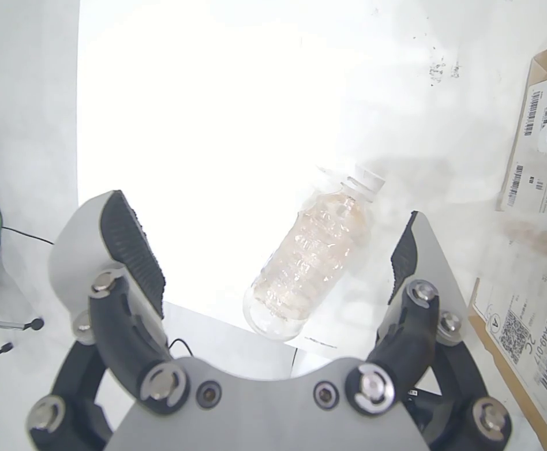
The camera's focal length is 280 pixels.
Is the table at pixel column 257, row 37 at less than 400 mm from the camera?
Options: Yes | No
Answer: Yes
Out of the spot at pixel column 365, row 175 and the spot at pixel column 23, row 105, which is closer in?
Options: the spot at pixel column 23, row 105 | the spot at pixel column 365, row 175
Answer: the spot at pixel column 365, row 175
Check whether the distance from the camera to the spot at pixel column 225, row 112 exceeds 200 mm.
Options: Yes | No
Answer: Yes
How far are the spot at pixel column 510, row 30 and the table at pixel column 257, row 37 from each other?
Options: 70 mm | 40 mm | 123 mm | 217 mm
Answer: 217 mm
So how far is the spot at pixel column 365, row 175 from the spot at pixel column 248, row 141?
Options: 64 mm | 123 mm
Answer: 123 mm
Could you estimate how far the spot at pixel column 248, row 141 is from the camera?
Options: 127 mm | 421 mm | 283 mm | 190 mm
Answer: 283 mm
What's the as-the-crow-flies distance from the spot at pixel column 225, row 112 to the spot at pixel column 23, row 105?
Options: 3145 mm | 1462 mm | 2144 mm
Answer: 1462 mm
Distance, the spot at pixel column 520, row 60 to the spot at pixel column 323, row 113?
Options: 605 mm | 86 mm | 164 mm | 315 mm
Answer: 164 mm
